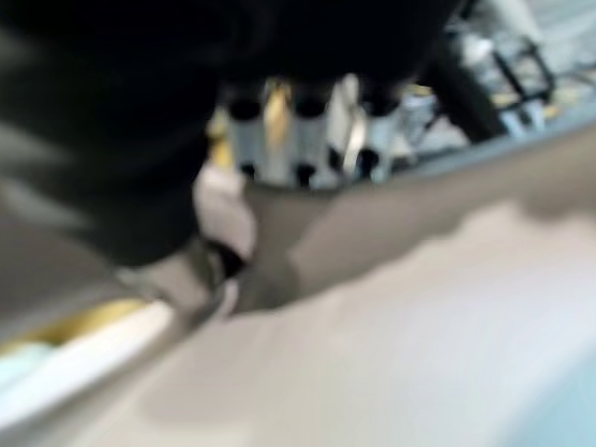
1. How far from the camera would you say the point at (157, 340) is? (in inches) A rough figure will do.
It's roughly 4 inches from the lens.
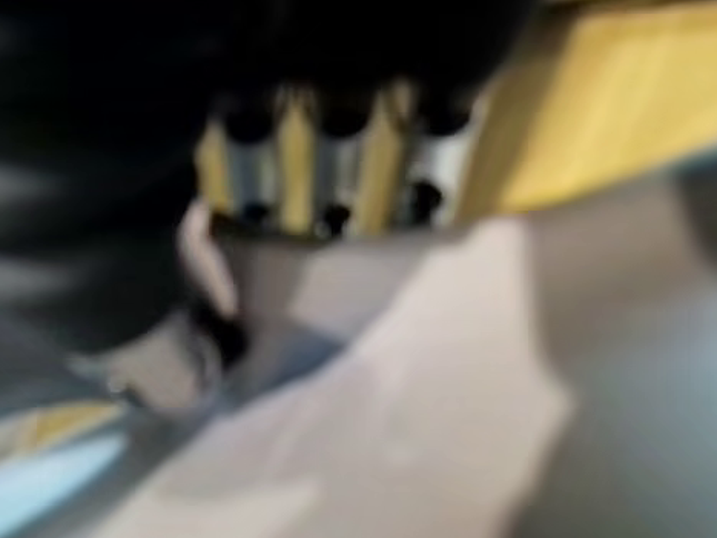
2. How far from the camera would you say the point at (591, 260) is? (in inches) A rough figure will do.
It's roughly 4 inches from the lens.
